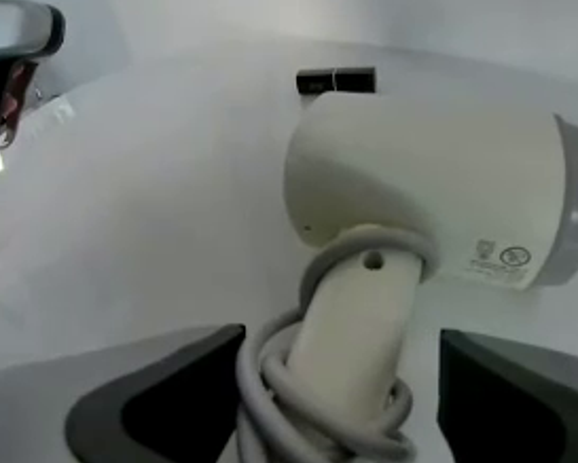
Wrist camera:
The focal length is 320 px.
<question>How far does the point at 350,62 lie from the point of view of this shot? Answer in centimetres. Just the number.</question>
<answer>32.5</answer>
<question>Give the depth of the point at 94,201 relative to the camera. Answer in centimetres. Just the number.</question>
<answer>27.9</answer>
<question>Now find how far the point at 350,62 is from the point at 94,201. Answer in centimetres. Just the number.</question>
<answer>30.2</answer>
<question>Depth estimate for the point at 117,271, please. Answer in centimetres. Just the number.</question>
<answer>22.2</answer>
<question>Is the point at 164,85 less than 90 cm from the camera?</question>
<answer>Yes</answer>
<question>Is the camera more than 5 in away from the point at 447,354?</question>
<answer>No</answer>
